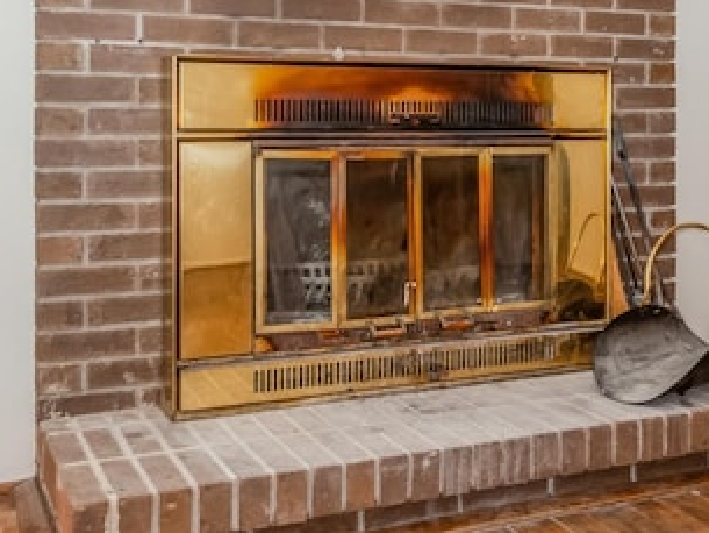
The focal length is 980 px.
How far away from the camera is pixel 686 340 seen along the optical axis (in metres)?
2.46

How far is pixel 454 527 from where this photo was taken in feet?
6.55

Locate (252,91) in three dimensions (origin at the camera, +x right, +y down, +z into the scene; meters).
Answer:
(-0.23, -0.39, 2.20)

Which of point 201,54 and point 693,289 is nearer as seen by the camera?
point 201,54

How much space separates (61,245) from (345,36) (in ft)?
2.70

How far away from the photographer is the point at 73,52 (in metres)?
2.12

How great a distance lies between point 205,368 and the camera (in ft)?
7.18

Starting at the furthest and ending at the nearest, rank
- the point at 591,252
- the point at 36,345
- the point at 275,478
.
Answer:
the point at 591,252, the point at 36,345, the point at 275,478

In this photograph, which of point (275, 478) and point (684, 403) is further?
point (684, 403)

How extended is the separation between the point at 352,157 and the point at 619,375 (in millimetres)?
829

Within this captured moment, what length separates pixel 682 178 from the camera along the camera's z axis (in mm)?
2850

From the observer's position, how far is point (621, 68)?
2713mm

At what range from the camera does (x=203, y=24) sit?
7.29ft

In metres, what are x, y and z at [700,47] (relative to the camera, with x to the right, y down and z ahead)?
(1.03, -0.65, 2.85)

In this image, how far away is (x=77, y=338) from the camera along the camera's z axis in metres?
2.18

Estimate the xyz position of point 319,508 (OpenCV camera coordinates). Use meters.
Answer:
(-0.06, 0.45, 1.88)

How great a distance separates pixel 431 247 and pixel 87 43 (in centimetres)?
93

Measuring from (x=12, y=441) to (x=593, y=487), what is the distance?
127cm

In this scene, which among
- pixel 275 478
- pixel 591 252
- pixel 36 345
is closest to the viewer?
pixel 275 478

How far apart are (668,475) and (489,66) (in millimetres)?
1066

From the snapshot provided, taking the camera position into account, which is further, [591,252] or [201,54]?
[591,252]

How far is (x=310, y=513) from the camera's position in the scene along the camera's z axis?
187 centimetres

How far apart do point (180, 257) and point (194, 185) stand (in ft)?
0.53
